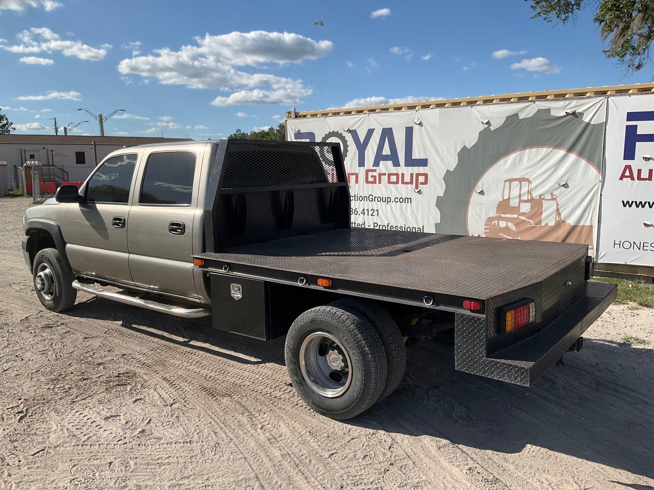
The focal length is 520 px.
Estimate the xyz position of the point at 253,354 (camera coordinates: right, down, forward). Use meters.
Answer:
(-0.73, 1.09, 5.20)

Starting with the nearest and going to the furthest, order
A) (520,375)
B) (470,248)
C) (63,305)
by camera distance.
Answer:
(520,375) < (470,248) < (63,305)

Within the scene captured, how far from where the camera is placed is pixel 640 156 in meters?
8.11

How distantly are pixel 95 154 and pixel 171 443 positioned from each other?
115ft

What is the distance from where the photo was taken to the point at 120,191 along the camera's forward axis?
18.3 feet

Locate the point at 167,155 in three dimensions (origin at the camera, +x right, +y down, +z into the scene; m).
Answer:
(-1.58, -0.89, 5.18)

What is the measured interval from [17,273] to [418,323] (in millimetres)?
7959

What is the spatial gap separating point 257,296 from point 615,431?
9.14 feet

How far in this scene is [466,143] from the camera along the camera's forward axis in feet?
32.4

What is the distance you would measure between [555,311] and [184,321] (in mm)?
4161

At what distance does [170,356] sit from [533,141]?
7.18 metres

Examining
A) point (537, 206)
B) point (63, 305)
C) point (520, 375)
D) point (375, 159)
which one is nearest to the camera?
point (520, 375)

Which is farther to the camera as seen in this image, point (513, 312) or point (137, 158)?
point (137, 158)

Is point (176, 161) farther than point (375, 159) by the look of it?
No

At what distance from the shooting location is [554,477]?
3.13 meters

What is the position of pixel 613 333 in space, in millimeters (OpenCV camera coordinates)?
(3147, 976, 5734)

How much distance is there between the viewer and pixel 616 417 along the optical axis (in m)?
3.86

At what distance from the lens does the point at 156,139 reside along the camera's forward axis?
60.8 m

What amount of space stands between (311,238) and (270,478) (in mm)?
2875

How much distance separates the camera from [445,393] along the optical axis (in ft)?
13.9

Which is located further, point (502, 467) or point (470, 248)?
point (470, 248)

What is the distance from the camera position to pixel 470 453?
11.2 feet

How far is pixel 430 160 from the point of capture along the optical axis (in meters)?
10.4
